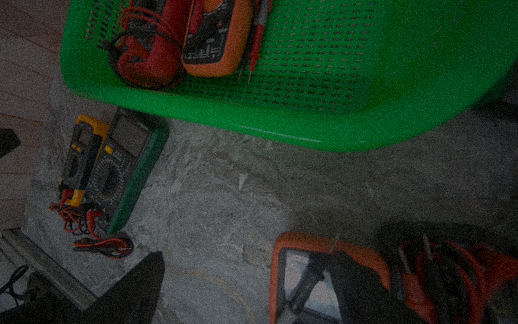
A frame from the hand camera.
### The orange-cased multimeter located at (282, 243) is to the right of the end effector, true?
yes

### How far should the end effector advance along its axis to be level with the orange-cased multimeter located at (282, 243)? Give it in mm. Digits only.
40

